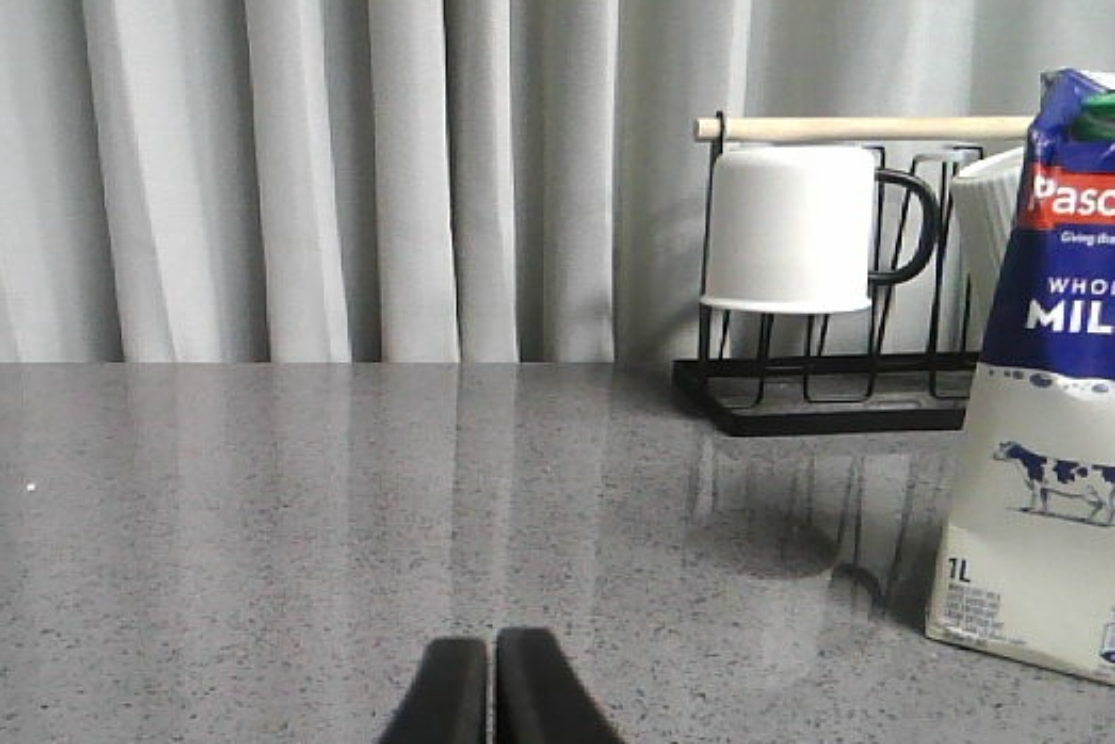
Q1. Teleop here, how wide is the cup at pixel column 792, row 205 so I can set the jaws? I need it in inches. Just the number.
A1. 3.5

Q2. Tell me the actual length of the cup at pixel column 792, row 205. I need it in inches. Just the number.
A2. 5.3

Q3. Find the distance between the cup at pixel column 792, row 205 and the camera. I need it in inches. Just the number.
A3. 22.5

